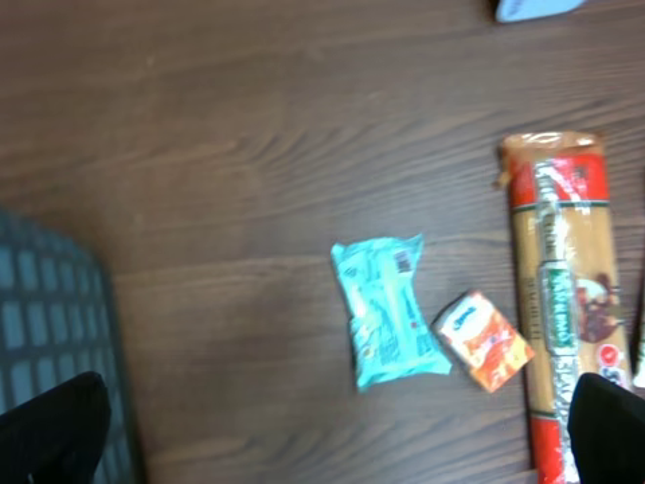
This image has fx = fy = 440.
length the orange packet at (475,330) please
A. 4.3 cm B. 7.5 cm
B.
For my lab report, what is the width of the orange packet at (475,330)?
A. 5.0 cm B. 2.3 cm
A.
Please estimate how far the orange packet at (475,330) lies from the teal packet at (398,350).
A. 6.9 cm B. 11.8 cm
A.
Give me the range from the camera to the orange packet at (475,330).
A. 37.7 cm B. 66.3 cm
A.
